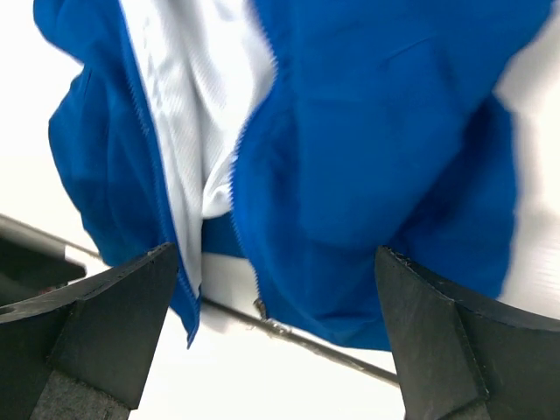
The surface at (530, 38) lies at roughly 12.0 cm from the camera.
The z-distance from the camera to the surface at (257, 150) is 19.0 cm.
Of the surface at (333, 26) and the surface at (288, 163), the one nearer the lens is the surface at (333, 26).
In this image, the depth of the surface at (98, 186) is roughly 28.6 cm.
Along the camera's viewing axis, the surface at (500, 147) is 15.8 cm out.
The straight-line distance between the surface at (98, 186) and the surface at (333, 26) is 23.9 cm.
